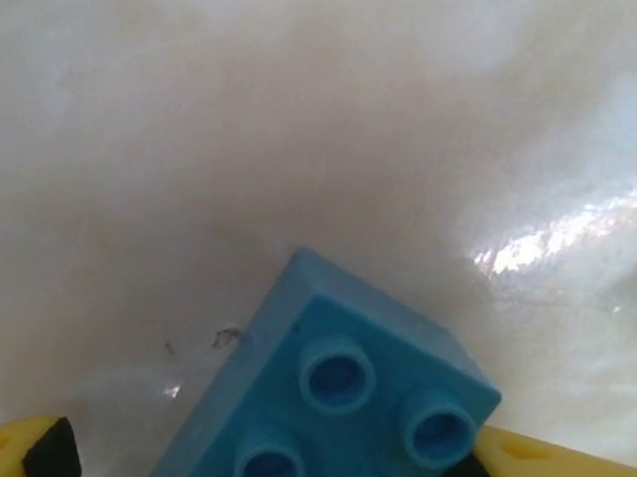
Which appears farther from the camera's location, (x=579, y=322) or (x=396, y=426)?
(x=579, y=322)

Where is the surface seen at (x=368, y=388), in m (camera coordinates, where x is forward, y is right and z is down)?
(0.073, 0.006, 0.019)

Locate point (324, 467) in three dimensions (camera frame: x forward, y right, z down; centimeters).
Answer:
(8.0, 0.1, 3.2)

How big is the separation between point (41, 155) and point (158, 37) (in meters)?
0.025

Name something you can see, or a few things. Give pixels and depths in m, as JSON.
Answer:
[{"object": "blue brick", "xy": [305, 455], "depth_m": 0.080}]

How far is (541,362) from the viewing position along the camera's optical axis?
0.103 meters

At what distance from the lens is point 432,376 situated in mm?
79

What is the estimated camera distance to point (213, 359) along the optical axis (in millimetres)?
95

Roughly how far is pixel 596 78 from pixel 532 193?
0.063 ft

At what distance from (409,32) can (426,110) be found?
1.2 centimetres

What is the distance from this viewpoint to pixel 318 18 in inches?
3.25

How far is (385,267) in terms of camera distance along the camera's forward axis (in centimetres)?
9.4

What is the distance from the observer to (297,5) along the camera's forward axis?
8.2 centimetres

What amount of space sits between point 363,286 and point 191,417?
3.7 centimetres

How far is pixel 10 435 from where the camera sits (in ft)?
0.255

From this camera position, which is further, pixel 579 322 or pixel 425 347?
pixel 579 322

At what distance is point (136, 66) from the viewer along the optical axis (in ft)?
0.265
